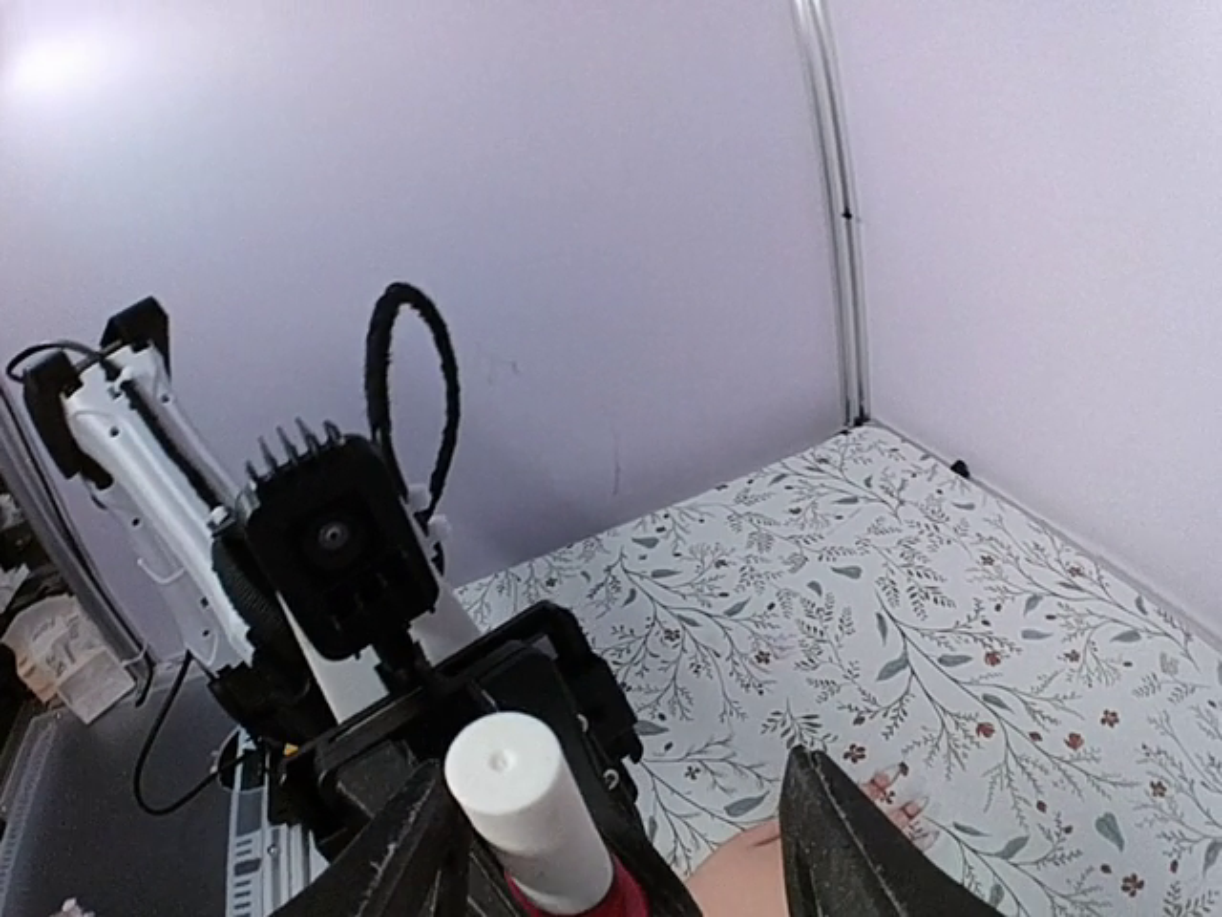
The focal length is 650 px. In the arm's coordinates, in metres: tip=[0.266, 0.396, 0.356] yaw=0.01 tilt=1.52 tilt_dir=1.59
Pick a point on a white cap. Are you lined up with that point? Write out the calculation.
White cap: at (510, 782)
Going straight down, the gripper lands: below the picture
Gap right in the picture ≈ -0.007 m
Gap up in the picture ≈ -0.015 m (measured in the arm's xy plane; from this camera angle, the point appears above the landing spot)
Picture right, in the arm's axes = (cos(yaw), sin(yaw)) = (cos(0.01), sin(0.01)) = (1.000, 0.010)
Picture up, in the arm's axes = (-sin(yaw), cos(yaw)) = (-0.010, 1.000)
Move = gap right * picture right + gap up * picture up = -0.007 * (1.000, 0.010) + (-0.015) * (-0.010, 1.000) = (-0.007, -0.015) m
Goal = tip + move = (0.266, 0.396) + (-0.007, -0.015) = (0.259, 0.381) m
Length of the move = sqrt((-0.007)^2 + (-0.015)^2) = 0.017 m
Lined up (within 0.02 m)? 0.017 < 0.02, so yes
